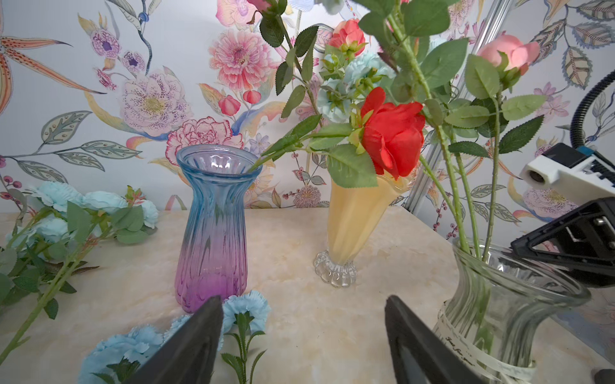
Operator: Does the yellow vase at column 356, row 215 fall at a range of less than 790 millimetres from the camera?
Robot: yes
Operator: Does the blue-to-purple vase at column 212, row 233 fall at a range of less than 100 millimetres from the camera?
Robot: no
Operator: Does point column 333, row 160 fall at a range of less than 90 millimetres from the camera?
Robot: no
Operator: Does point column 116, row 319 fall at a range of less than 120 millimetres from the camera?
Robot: no
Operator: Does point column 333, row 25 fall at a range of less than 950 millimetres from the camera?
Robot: yes
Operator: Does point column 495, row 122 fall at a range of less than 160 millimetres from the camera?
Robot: no
